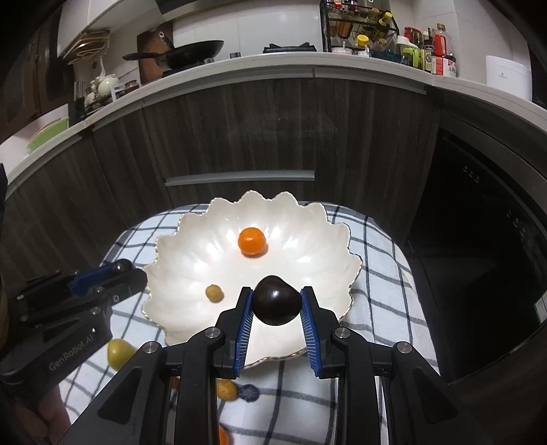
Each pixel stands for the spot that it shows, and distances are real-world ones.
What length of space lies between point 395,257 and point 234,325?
1.023 feet

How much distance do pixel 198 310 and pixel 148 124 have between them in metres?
0.70

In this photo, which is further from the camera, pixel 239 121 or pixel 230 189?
pixel 230 189

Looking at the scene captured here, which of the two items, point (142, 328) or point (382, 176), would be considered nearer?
point (142, 328)

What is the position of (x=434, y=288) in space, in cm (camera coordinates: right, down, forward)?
(51.7, 17.2, 53.5)

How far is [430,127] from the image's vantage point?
18.72 inches

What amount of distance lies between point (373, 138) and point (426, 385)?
0.67m

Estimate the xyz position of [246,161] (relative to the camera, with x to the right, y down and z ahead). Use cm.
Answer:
(-10.1, -25.0, 67.1)

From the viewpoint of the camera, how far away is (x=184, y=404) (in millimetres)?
41

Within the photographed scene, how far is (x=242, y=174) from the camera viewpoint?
70.5 cm

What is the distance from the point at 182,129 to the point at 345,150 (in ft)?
1.78

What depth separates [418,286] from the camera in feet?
2.08

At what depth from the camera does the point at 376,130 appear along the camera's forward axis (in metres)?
0.54

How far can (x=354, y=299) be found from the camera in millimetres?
258

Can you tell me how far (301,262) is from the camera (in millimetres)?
316

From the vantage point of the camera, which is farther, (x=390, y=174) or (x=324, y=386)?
(x=390, y=174)

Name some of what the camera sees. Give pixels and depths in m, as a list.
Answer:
- checked cloth (376, 301): 0.254 m
- white scalloped bowl (191, 260): 0.319 m

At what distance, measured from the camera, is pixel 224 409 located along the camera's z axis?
170 mm
